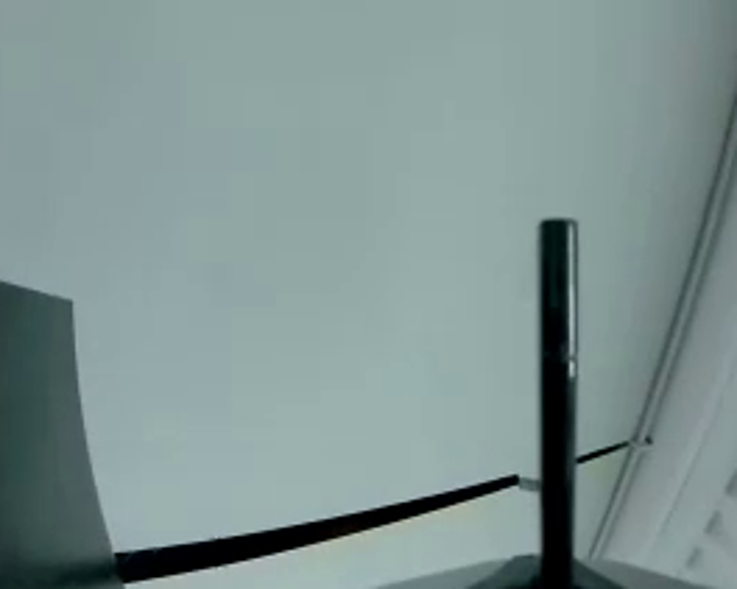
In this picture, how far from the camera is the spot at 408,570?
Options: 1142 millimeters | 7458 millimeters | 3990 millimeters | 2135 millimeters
1142 millimeters
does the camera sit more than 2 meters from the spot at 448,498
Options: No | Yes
No
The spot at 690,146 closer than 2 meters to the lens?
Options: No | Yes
Yes
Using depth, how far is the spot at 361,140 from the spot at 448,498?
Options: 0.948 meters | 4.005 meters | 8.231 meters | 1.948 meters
0.948 meters
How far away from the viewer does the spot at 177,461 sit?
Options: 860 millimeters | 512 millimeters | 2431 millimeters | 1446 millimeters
860 millimeters
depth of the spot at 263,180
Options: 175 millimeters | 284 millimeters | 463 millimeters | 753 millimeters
753 millimeters
